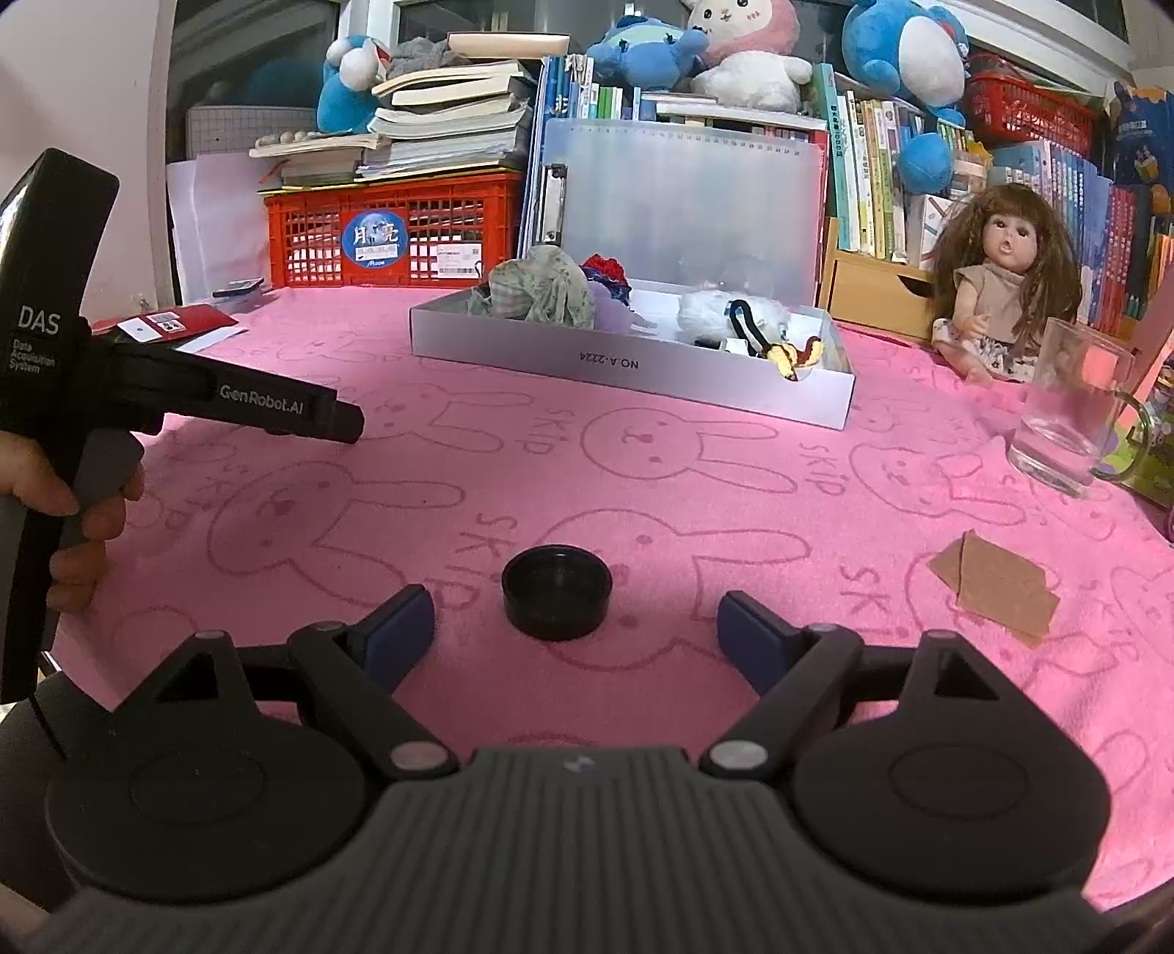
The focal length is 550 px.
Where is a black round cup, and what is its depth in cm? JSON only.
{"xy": [556, 588], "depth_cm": 16.3}
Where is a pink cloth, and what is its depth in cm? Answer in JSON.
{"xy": [254, 534], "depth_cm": 18.8}
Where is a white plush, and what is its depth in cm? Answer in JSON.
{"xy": [752, 78], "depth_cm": 52.1}
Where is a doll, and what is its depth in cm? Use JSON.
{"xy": [1004, 273], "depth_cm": 42.3}
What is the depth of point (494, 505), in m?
0.21
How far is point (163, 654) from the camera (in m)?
0.13
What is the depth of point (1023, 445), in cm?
27.5
